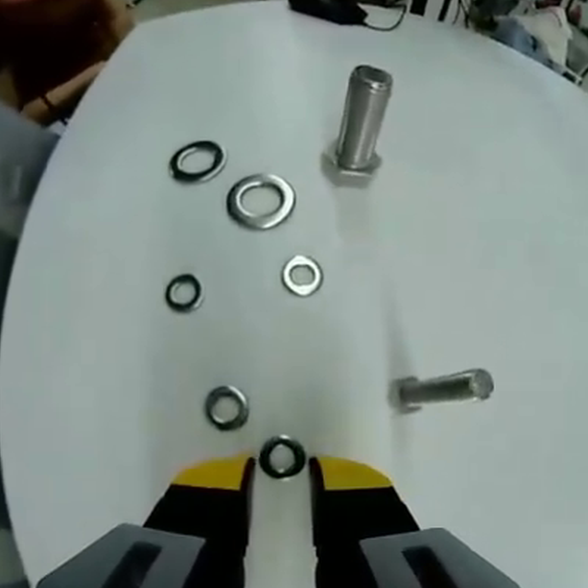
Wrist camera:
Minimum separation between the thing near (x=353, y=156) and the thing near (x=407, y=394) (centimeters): 10.2
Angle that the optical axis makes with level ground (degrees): 69
